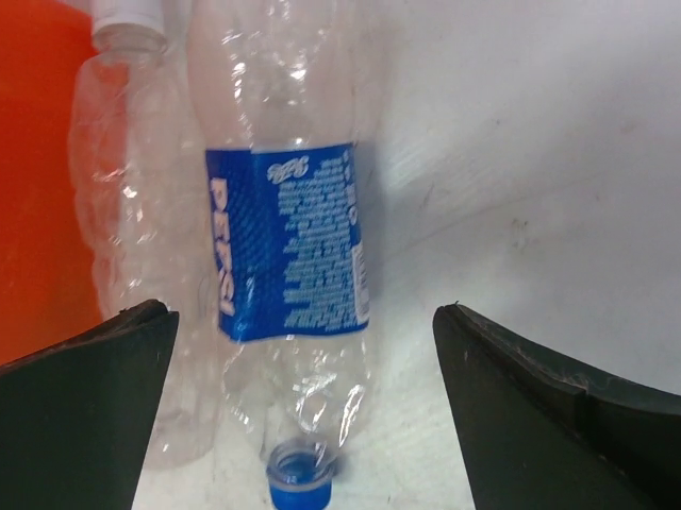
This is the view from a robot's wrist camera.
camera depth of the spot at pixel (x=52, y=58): 19.2 centimetres
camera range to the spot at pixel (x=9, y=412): 6.6 centimetres
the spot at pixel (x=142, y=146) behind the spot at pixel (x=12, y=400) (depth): 14.1 centimetres
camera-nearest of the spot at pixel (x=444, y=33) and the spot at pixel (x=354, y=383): the spot at pixel (x=444, y=33)
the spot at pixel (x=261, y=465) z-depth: 24.7 centimetres
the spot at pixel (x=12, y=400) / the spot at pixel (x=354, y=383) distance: 16.6 centimetres
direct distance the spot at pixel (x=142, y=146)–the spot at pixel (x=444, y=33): 14.1 centimetres
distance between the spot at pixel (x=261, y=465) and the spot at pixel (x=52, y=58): 22.3 centimetres
